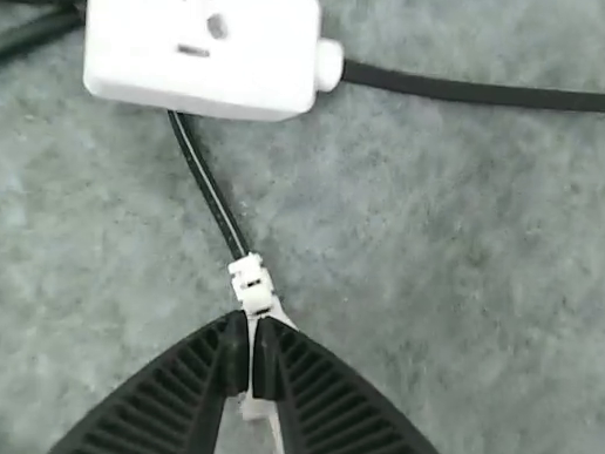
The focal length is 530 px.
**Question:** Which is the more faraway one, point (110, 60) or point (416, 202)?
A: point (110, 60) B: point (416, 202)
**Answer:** B: point (416, 202)

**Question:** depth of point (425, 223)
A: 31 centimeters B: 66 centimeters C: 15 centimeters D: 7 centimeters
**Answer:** C: 15 centimeters

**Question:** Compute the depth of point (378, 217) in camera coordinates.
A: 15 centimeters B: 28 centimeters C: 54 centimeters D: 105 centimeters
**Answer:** A: 15 centimeters

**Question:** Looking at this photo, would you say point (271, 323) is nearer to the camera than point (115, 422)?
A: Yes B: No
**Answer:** B: No

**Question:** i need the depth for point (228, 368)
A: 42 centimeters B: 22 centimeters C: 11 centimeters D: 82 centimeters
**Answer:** C: 11 centimeters

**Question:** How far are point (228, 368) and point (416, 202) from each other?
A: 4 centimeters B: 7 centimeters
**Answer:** B: 7 centimeters

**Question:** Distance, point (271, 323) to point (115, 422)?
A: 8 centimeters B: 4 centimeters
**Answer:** B: 4 centimeters

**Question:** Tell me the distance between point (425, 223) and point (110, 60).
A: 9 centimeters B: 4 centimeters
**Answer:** A: 9 centimeters

